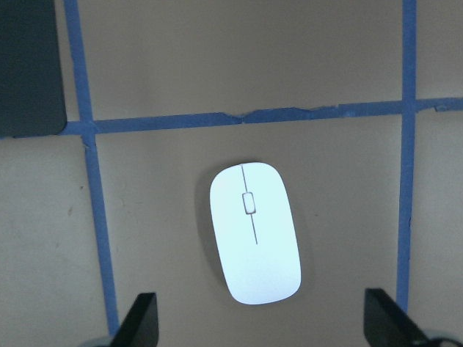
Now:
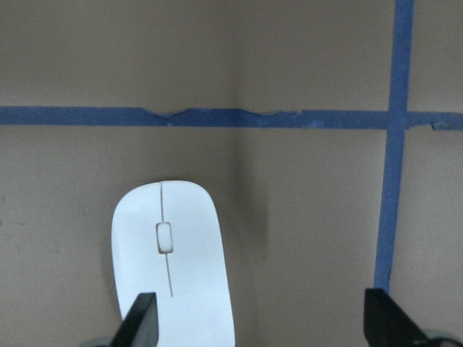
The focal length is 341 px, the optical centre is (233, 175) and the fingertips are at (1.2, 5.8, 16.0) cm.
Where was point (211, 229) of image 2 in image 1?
[281, 195]
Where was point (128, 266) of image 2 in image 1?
[225, 224]
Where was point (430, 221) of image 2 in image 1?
[438, 180]
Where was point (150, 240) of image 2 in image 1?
[239, 205]
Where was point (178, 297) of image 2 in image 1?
[261, 244]
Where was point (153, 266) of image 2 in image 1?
[242, 223]
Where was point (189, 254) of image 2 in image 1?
[267, 213]
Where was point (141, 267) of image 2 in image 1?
[234, 224]
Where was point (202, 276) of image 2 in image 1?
[277, 228]
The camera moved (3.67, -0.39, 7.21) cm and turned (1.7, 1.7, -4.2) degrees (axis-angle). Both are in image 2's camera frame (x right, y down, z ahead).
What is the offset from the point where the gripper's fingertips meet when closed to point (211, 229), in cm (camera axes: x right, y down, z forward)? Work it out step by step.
In image 1: (281, 195)
Lens distortion: small
Corrected for the turn = (281, 195) rotated by (-1.7, -1.7, 4.2) degrees = (269, 208)
Shift in x = 269 − 211 = 58 px
Pixels from centre = 269 − 233 = 36 px
Depth = (focal length × move right − pixels from centre × move ahead) / shift = (341 × 3.67 − 36 × 7.21) / 58 = (1251.47 − 259.56) / 58 = 991.91 / 58 = 17.1 cm
Right of the camera = (x − centre x) × depth / focal length = (211 − 233) × 17.1 / 341 = -1.1 cm
Down from the camera = (y − centre y) × depth / focal length = (229 − 175) × 17.1 / 341 = 2.7 cm
Offset = (right, down, depth) − fingertips = (-1.1, 2.7, 17.1) − (1.2, 5.8, 16.0) = (-2.3, -3.1, 1.1) cm
Would the fingertips close on that exact spot? no
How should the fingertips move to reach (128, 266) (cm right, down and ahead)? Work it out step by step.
In image 1: (225, 224)
Lens distortion: small
Corrected for the turn = (225, 224) rotated by (-1.7, -1.7, 4.2) degrees = (211, 233)
Shift in x = 211 − 128 = 83 px
Pixels from centre = 211 − 233 = -22 px
Depth = (focal length × move right − pixels from centre × move ahead) / shift = (341 × 3.67 − (-22) × 7.21) / 83 = (1251.47 − (-158.62)) / 83 = 1410.09 / 83 = 17.0 cm
Right of the camera = (x − centre x) × depth / focal length = (128 − 233) × 17.0 / 341 = -5.2 cm
Down from the camera = (y − centre y) × depth / focal length = (266 − 175) × 17.0 / 341 = 4.5 cm
Offset = (right, down, depth) − fingertips = (-5.2, 4.5, 17.0) − (1.2, 5.8, 16.0) = (-6.4, -1.3, 1.0) cm
Would the fingertips close on that exact spot? no
